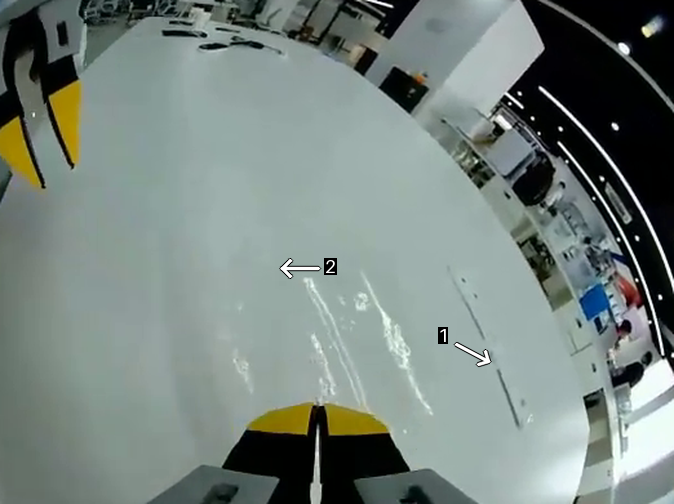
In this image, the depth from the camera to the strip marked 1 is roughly 0.340 m.
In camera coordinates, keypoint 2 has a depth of 0.245 m.
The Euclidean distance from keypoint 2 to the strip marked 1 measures 0.329 m.
